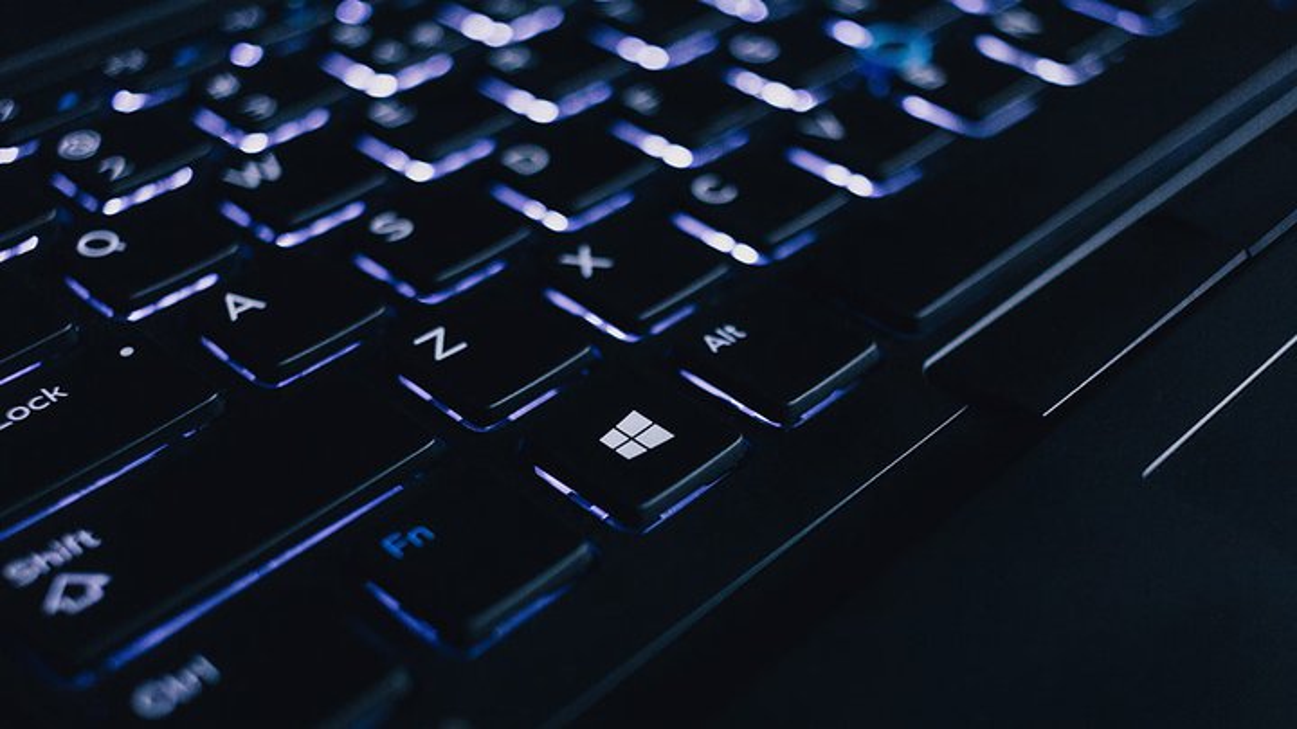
Prompt: Has the backlit keyboard key seen at (256,672) got more than 30 centimetres of space between it and the camera?
Response: no

Prompt: what is distance of the point at (47,335) to the camera
Measure in cm. Tell me briefly.
Response: The point at (47,335) sits about 17.9 centimetres away.

Prompt: How far do you reckon the point at (643,566) is from the backlit keyboard key seen at (256,672), in cm? Tell me briefly.
Response: ~3.2 centimetres

Prompt: depth of the point at (584,81)
Measure in cm. Tell me briefly.
Response: I'd say 22.5 centimetres.

Prompt: Range to the point at (643,566), in cm? Tell me briefly.
Response: Approximately 16.7 centimetres.

